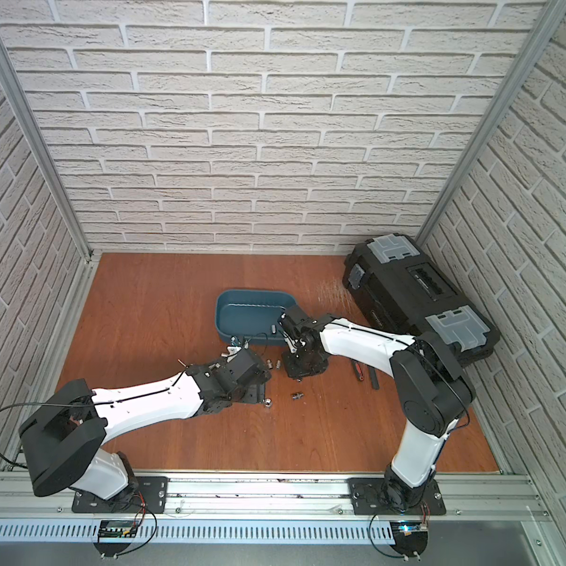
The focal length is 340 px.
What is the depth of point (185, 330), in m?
1.048
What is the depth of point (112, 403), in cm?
47.2
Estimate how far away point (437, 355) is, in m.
0.514
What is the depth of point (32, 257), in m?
0.937
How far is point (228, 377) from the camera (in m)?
0.644
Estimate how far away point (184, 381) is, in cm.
57.6
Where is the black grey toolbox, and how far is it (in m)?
(388, 276), 0.954 m
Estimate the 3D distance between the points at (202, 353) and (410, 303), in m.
0.575
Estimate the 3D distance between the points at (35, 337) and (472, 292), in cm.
123.2
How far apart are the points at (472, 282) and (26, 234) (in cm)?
123.4
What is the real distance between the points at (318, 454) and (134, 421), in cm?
52.1
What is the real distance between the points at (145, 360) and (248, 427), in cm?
34.0
